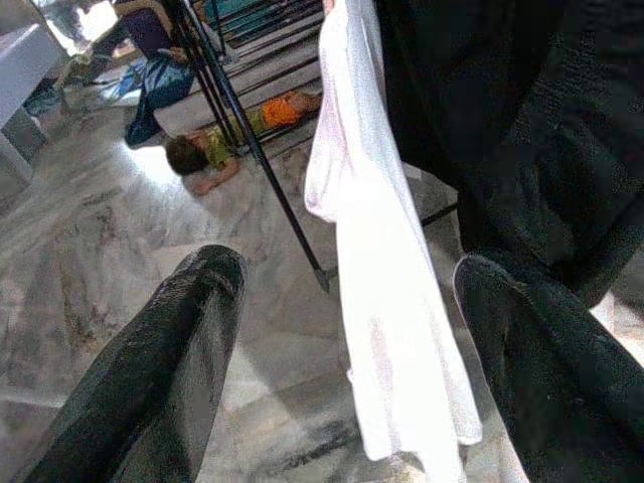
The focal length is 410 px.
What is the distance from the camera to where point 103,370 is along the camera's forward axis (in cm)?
5.9

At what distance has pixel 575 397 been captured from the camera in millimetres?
60

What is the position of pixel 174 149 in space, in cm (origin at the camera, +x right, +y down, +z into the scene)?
(-46.9, -28.2, 126.1)

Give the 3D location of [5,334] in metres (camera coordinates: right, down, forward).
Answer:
(-0.795, 0.233, 1.008)

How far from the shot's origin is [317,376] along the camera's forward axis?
76.3cm

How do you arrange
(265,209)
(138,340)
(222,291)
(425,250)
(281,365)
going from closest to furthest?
(138,340) < (222,291) < (425,250) < (281,365) < (265,209)

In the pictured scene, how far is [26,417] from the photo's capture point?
836 millimetres

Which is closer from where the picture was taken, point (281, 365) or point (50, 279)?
point (281, 365)

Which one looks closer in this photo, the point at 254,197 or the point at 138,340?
the point at 138,340

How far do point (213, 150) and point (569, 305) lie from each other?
1288mm

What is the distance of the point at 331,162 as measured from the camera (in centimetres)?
40.6

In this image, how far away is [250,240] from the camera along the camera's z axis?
1.025 metres

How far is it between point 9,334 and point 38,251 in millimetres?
307

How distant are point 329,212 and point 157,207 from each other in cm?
93.6

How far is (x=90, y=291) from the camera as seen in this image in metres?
1.042

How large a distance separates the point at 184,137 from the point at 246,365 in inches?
30.75

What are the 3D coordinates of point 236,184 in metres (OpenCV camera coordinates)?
(-0.262, -0.163, 1.198)

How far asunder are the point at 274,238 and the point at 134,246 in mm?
420

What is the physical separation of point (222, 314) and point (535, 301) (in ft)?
0.189

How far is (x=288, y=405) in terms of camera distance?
0.743 meters

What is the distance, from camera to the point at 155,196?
126.3 cm

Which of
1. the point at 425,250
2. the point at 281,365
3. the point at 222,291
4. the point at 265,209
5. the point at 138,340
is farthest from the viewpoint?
the point at 265,209

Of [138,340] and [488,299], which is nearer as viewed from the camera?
[138,340]
